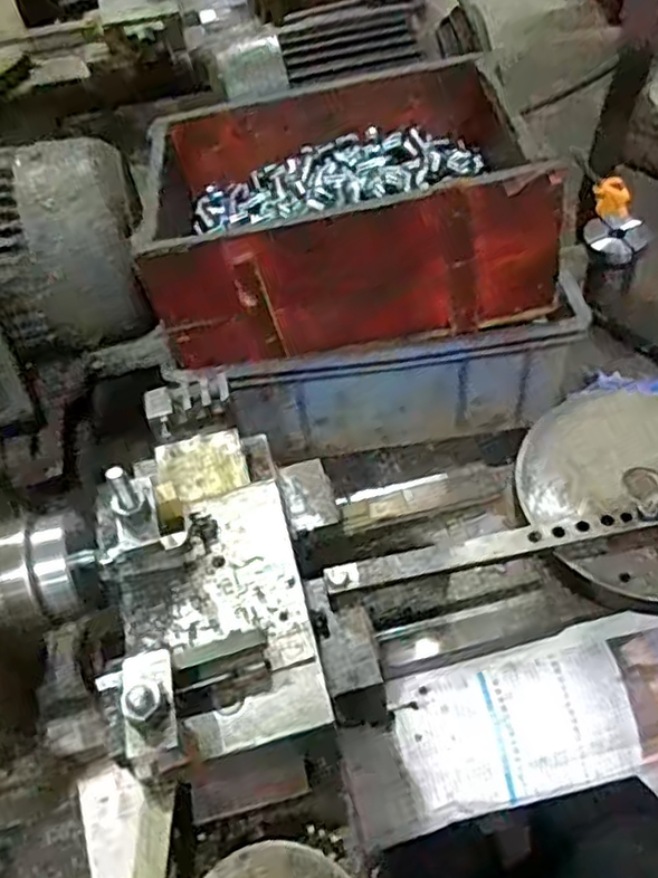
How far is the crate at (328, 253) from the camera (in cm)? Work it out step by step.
Opposite edges: (132, 254), (562, 170)
Real size ≈ 42.4 cm
Apparent size = √((562 - 132)² + (254 - 170)²) = 438 px
Focal length ≈ 760 px
Distance from the camera = focal length · real size / apparent size = 760 · 42.4 / 438 = 73.6 cm
